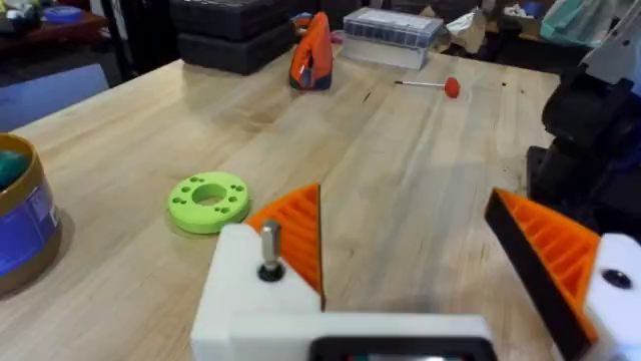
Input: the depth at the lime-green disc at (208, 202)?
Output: 16.6 inches.
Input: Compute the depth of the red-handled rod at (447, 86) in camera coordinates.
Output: 27.7 inches.
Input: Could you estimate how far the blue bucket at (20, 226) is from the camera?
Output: 11.7 inches.
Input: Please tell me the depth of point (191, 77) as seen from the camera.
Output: 28.0 inches.
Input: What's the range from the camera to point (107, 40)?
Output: 89.8 inches.
